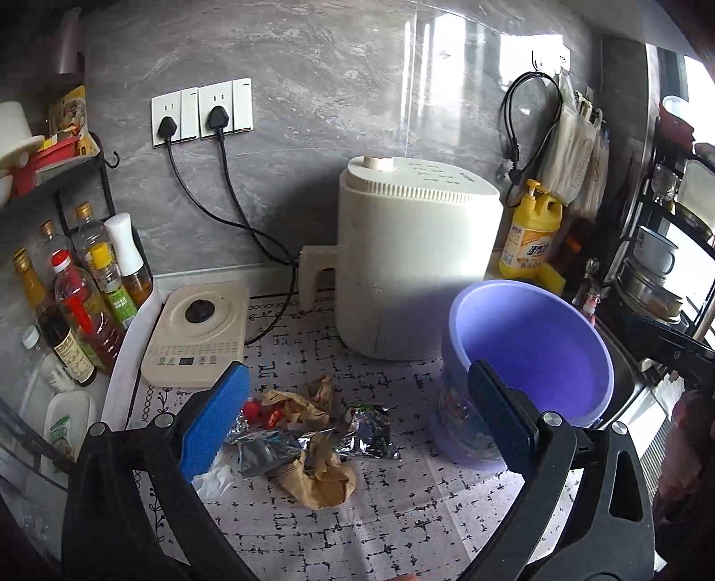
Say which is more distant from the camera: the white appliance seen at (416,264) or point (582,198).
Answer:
point (582,198)
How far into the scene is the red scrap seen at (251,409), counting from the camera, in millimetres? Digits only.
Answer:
291
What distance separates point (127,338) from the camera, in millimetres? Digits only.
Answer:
334
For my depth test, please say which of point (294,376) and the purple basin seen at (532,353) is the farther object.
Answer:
point (294,376)
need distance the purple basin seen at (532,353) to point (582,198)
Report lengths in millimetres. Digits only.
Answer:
472
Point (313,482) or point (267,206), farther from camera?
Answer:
point (267,206)
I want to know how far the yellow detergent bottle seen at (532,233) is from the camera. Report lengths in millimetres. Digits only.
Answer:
505
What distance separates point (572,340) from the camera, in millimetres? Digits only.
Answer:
247
